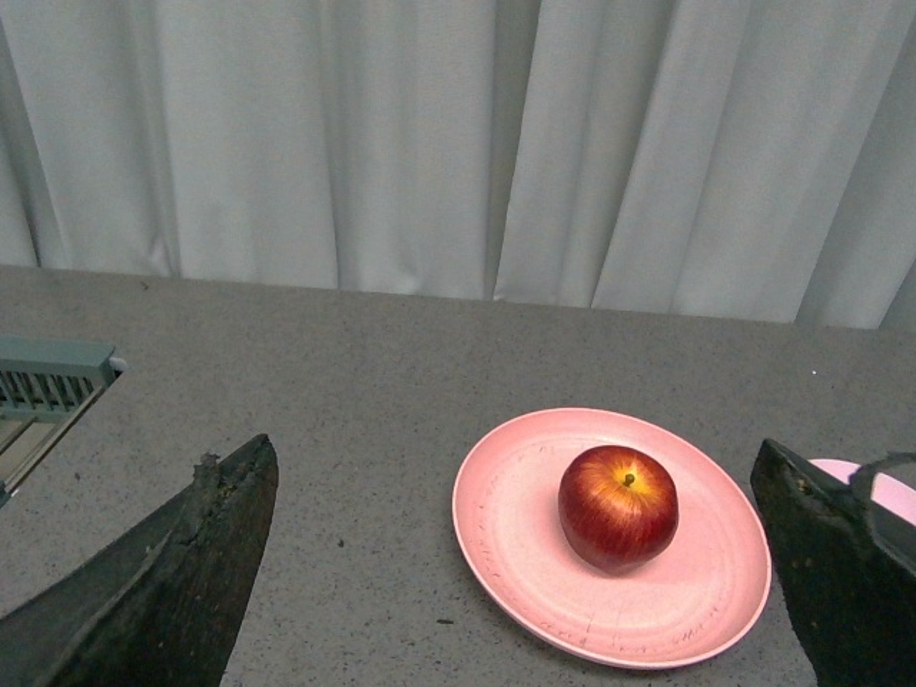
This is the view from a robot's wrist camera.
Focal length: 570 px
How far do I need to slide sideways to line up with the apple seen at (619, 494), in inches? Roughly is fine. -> Right 4 inches.
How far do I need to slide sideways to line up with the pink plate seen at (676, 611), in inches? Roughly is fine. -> Right 5 inches.
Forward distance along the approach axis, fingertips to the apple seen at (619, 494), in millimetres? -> 195 millimetres.
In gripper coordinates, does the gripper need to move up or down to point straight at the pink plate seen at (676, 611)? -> Down.
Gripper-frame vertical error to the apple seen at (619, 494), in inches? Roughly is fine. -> Down 8 inches.
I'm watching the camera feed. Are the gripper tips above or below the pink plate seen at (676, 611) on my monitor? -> Above.
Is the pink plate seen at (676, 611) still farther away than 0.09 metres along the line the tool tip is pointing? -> Yes.
